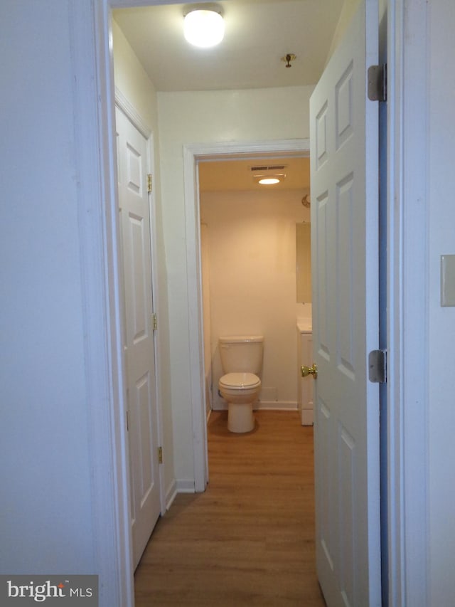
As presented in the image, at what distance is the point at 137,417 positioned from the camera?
1.97 meters

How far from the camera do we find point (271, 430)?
3.65m

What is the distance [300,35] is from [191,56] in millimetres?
538

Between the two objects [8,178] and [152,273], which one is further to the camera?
[152,273]

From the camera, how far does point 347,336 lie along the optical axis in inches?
48.9

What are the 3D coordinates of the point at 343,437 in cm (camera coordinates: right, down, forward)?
(38, 44, 132)

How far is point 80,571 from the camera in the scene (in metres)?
1.06

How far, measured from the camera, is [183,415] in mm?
2604

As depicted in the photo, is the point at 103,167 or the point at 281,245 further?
the point at 281,245

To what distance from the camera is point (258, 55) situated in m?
2.03

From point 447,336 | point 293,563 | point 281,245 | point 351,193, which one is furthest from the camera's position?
point 281,245

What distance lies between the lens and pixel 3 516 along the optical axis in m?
1.07

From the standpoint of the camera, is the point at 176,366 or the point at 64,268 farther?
the point at 176,366

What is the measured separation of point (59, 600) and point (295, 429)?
2.84 meters

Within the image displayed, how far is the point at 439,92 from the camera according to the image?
94 cm

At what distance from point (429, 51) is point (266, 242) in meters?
3.23

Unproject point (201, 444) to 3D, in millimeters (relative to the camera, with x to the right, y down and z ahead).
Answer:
(-167, 905, 2615)

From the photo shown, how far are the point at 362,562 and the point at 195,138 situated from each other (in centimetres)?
225

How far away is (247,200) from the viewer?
4.16 m

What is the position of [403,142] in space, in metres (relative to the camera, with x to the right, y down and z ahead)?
(0.41, -0.37, 0.95)

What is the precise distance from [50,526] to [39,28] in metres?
1.26

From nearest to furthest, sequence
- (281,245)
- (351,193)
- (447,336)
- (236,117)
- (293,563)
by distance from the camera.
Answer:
(447,336)
(351,193)
(293,563)
(236,117)
(281,245)

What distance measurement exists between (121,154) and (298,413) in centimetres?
310
